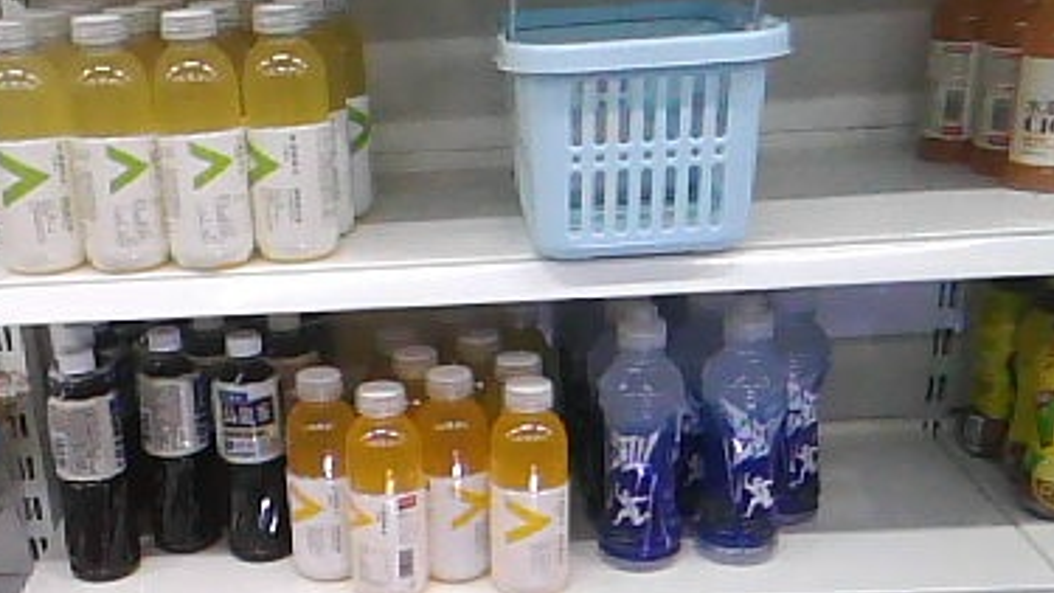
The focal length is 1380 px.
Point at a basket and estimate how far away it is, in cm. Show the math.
Pixel: (636, 99)
Edges: (513, 109), (765, 91)
Size in pixels = sqrt((765 - 513)**2 + (109 - 91)**2) = 253 px
Actual size ~ 17.5 cm
Depth = focal length * actual size / size in pixels = 1380 * 17.5 / 253 = 95.5 cm
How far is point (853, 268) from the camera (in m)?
1.038
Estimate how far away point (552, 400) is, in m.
1.108
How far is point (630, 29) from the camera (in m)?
1.169
